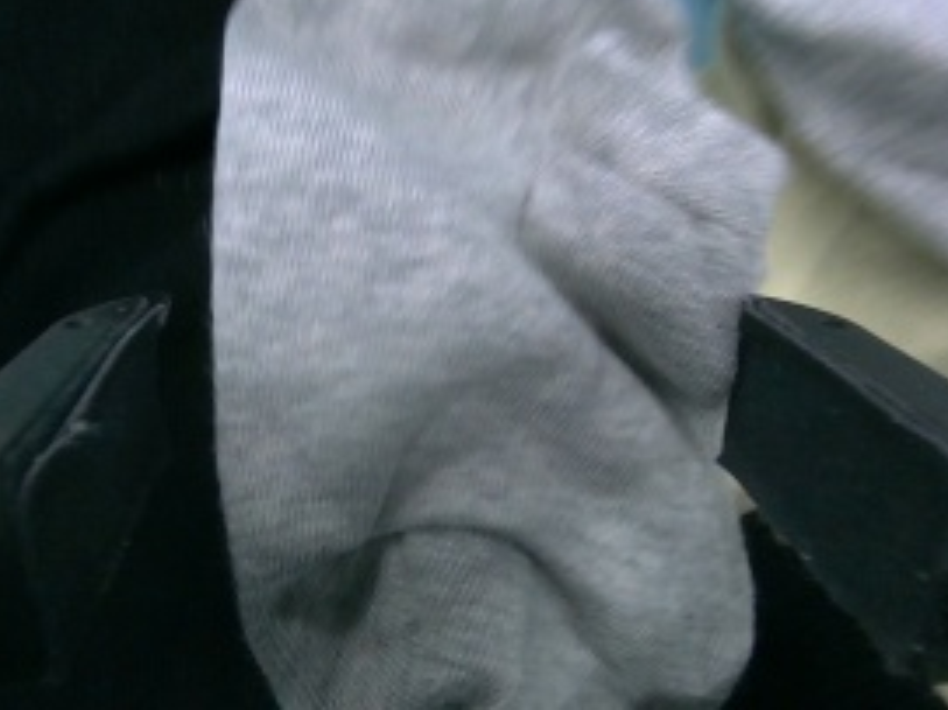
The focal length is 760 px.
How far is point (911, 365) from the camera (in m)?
0.076
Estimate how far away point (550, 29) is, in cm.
11.4
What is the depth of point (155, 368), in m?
0.095
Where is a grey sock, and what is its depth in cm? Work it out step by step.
Pixel: (498, 194)
Endpoints: (215, 295), (739, 295)
Apparent size = 739 − 215 = 524 px
Real size ≈ 6.6 cm
Depth = focal length × real size / apparent size = 760 × 6.6 / 524 = 9.6 cm
